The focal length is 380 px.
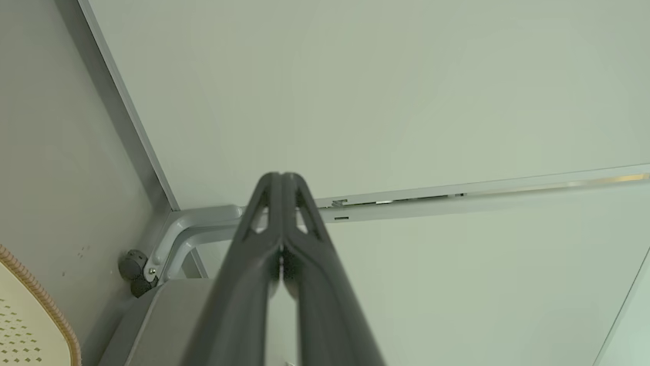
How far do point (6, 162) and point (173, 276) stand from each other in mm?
458

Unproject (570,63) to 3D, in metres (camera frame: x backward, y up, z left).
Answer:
(-0.730, 0.217, -0.444)

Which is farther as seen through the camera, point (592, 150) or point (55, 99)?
point (592, 150)

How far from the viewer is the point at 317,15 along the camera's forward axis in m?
0.66

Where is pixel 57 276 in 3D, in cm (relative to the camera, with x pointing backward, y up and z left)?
(-59.7, -16.3, 45.8)

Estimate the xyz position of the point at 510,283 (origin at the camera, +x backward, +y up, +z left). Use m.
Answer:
(-1.097, -0.269, -0.492)

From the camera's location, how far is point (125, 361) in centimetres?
60.9

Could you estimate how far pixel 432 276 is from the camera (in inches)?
42.33

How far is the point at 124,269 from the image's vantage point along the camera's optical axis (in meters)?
0.78

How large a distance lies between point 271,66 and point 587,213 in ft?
2.62

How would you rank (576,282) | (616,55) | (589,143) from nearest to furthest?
(616,55)
(589,143)
(576,282)

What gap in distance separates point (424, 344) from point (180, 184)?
0.92m

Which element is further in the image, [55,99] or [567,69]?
[567,69]

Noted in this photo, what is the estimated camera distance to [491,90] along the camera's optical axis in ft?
2.49

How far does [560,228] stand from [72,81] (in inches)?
44.67

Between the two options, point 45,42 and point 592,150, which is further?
point 592,150

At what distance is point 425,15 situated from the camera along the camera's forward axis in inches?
26.33

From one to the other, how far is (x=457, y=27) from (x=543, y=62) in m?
0.18

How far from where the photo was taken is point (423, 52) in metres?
0.71

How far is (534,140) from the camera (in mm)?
830

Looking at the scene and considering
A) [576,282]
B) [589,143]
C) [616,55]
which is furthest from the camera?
[576,282]

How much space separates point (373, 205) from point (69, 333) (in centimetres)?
67.9

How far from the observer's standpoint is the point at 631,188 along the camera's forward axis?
2.972ft
